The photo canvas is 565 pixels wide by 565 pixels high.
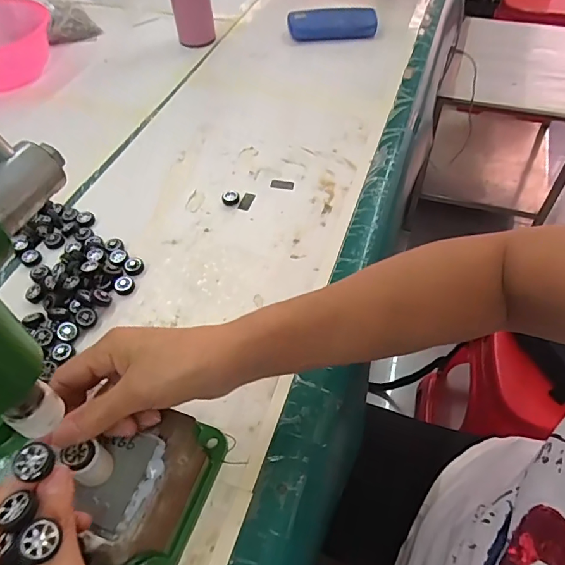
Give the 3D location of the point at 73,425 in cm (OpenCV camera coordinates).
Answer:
(-13.2, 9.0, 29.3)

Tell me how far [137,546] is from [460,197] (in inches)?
55.57

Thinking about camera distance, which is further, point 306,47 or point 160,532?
point 306,47

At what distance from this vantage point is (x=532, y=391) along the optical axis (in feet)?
2.48

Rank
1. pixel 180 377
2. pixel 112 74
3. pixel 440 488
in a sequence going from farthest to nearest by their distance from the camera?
pixel 112 74 > pixel 440 488 > pixel 180 377

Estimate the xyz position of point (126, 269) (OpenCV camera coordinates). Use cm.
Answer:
(-16.0, -1.4, 47.8)

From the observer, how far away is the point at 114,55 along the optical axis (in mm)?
782

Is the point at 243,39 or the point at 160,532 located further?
the point at 243,39

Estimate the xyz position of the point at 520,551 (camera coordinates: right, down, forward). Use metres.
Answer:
(0.126, 0.143, 0.245)

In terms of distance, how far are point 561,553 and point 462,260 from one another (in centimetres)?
18.2

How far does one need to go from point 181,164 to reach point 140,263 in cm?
16.9

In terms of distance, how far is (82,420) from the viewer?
11.50 inches

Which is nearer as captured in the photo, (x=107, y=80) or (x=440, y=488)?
(x=440, y=488)

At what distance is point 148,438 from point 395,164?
16.74 inches

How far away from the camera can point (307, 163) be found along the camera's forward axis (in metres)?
0.58

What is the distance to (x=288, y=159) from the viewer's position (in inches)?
23.11

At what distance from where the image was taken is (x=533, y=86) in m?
1.22

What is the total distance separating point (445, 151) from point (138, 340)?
137.5cm

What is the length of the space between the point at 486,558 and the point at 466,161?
54.80 inches

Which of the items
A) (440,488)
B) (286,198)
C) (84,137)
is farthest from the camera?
(84,137)

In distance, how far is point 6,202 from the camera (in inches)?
8.24

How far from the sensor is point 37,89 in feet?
2.42

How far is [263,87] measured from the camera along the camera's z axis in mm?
689
